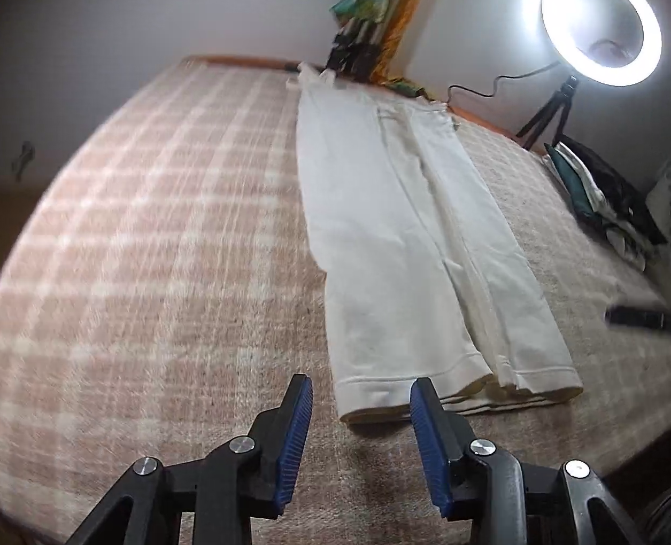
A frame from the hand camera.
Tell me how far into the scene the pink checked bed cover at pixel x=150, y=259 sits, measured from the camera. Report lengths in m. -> 0.174 m.
